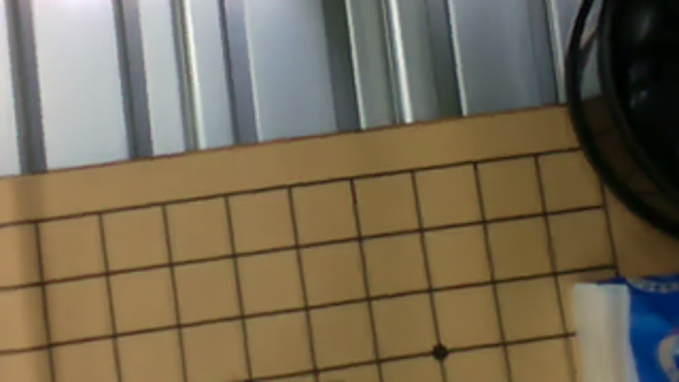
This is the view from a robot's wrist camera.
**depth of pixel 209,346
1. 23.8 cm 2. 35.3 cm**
2

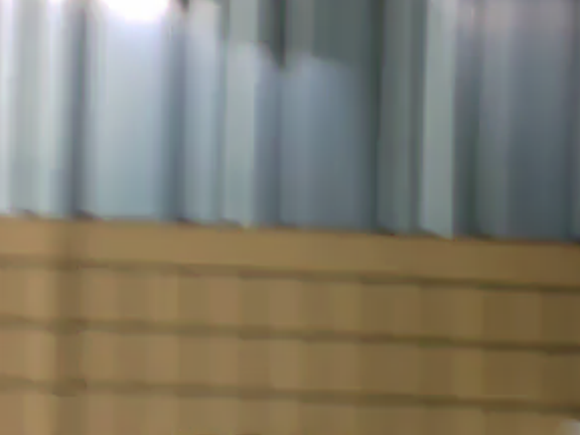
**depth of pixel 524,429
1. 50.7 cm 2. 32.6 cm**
2

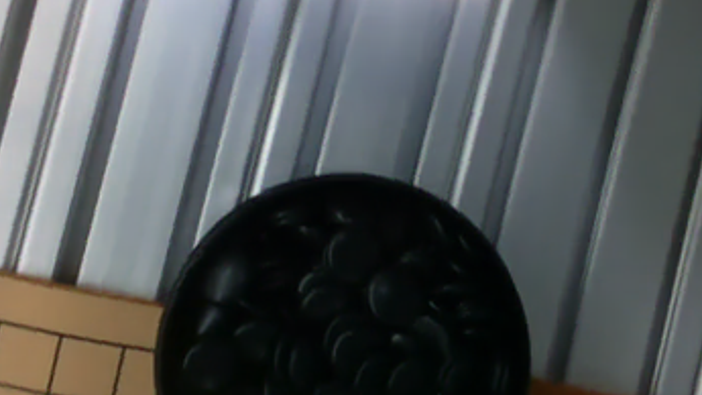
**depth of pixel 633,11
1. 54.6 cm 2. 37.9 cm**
2

